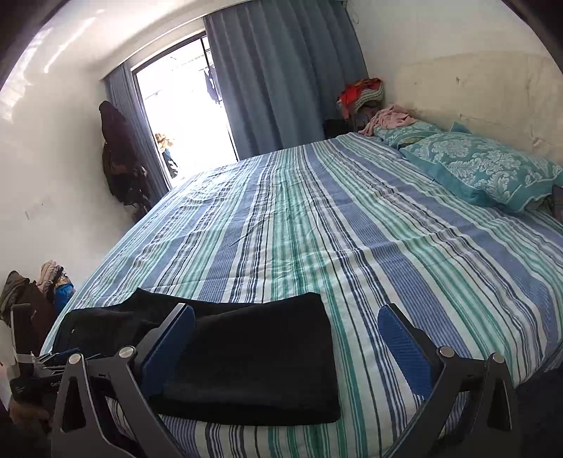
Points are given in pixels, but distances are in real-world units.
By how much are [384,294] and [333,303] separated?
0.247 feet

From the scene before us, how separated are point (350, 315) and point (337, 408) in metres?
0.13

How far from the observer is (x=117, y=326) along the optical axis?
303mm

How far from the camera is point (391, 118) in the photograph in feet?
3.58

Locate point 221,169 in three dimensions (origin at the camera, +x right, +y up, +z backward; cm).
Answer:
(-48.2, 54.4, -152.3)

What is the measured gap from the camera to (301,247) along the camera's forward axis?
1.451ft

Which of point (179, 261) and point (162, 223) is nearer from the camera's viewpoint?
point (179, 261)

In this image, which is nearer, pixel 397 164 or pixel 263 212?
pixel 263 212

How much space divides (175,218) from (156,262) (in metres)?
0.34

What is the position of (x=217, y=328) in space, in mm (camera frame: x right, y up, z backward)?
(-94, -120, -274)

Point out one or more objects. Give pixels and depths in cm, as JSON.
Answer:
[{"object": "pants", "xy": [246, 359], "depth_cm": 22.5}]

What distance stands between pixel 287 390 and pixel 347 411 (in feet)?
0.21

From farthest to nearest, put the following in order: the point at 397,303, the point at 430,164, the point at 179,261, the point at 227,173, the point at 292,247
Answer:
the point at 227,173, the point at 430,164, the point at 179,261, the point at 292,247, the point at 397,303

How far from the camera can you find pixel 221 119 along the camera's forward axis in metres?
2.54

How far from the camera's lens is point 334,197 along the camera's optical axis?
636mm

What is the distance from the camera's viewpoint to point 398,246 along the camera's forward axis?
0.36 m

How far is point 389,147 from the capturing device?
922 mm

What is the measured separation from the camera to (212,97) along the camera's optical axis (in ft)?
7.79
